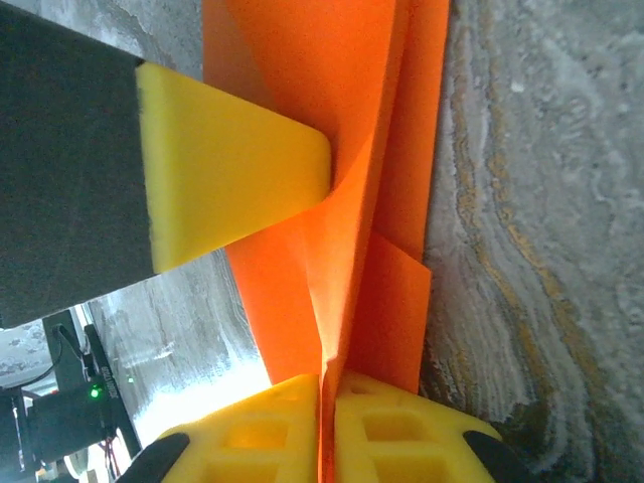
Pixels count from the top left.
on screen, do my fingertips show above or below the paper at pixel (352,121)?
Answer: Below
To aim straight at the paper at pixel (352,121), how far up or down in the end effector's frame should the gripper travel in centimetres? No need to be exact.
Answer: 6 centimetres up
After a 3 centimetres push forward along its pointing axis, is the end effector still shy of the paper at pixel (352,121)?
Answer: No
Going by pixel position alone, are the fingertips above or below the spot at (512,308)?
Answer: Below
